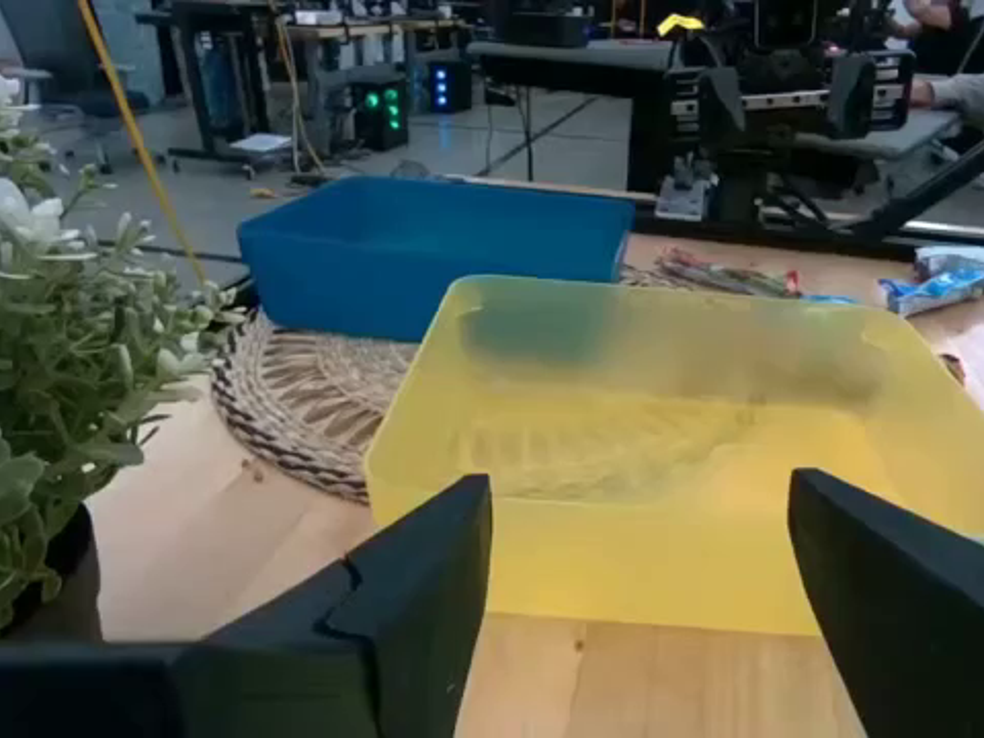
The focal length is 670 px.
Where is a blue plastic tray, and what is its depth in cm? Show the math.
Pixel: (357, 255)
Edges: (241, 250), (616, 272)
Span in the image = sqrt((616 - 241)^2 + (272 - 250)^2) = 376 px
Actual span ≈ 25.0 cm
Depth = focal length * actual span / span in the image = 670 * 25.0 / 376 = 44.5 cm
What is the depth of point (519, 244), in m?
0.586
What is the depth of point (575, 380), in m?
0.418
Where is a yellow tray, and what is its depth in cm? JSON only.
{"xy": [640, 402], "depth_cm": 41.1}
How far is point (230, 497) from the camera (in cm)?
32.4
